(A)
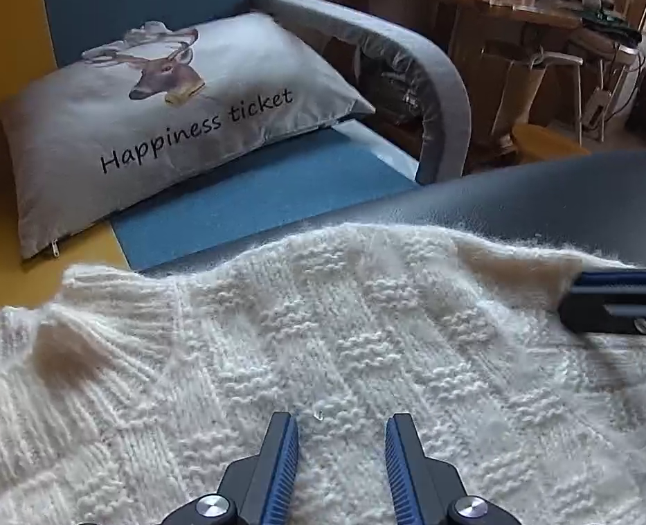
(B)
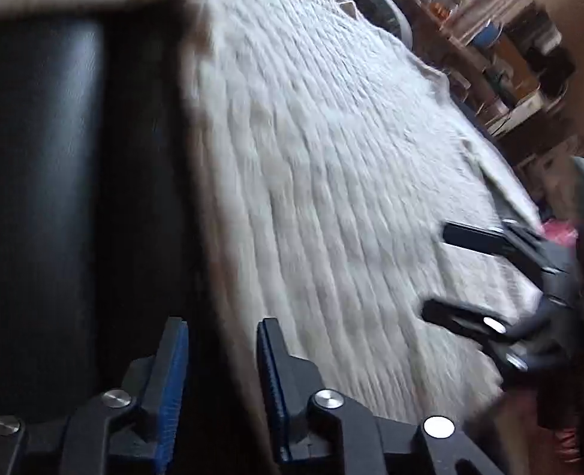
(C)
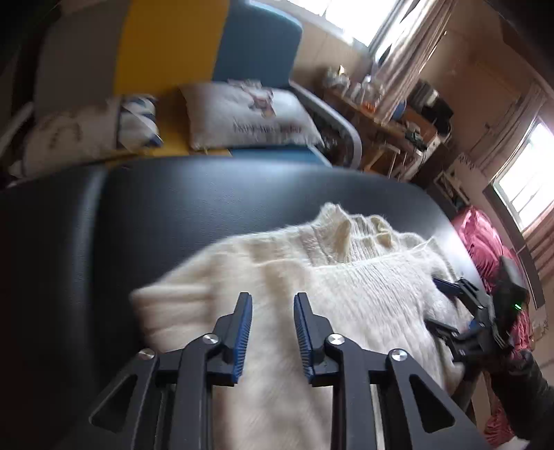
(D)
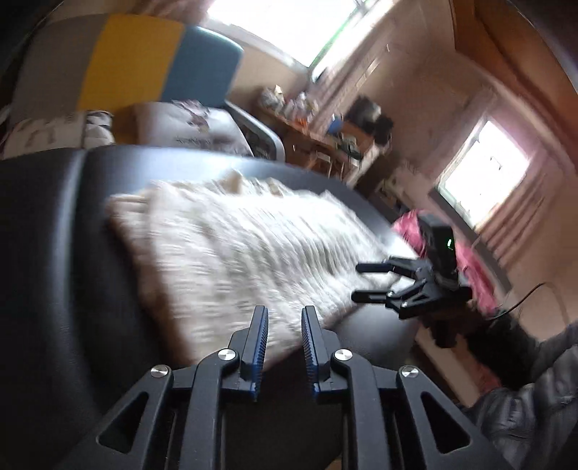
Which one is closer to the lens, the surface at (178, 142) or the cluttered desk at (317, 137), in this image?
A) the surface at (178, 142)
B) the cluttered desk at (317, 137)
A)

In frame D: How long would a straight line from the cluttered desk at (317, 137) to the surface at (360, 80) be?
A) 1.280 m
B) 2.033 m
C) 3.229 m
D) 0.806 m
D)

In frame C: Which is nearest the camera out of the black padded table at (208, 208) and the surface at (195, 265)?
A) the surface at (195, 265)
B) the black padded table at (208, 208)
A)

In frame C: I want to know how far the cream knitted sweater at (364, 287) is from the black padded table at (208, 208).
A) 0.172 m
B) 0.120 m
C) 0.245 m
A)

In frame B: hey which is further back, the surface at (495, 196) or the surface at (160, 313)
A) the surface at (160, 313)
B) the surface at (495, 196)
B)

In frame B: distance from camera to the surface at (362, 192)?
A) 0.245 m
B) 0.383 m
A)

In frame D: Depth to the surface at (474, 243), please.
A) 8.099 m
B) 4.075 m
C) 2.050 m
C)

